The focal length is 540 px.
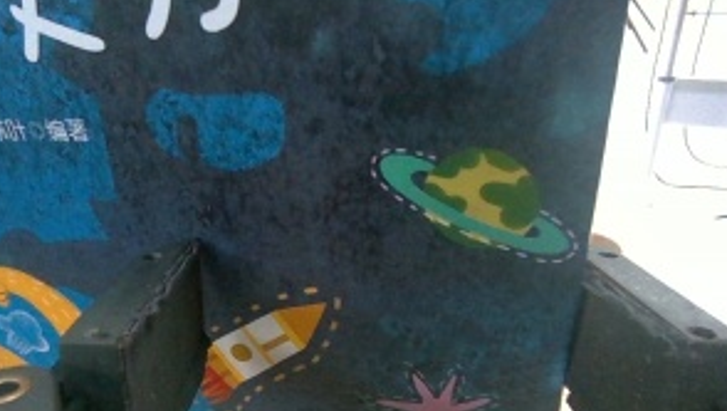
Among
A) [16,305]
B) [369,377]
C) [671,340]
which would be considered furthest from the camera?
[16,305]

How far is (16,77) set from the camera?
0.092m

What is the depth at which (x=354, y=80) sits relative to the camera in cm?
7.9

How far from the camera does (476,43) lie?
0.242 feet

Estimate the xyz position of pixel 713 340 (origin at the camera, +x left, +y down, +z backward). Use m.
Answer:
(-0.043, 0.017, -0.068)

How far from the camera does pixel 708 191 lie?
1.862 meters

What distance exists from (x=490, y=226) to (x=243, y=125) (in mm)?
41

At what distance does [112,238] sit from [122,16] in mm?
42

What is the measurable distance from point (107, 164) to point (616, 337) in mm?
87

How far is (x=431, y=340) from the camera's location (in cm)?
9.0

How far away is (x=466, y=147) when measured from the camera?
7.8 cm

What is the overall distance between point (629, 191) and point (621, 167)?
176 millimetres

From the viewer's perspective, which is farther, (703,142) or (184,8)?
(703,142)

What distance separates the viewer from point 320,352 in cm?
9.6

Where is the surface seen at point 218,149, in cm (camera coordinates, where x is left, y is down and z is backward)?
(2.4, -0.9, -8.8)

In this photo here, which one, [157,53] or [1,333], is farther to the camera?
[1,333]

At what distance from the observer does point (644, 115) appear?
1.943 meters
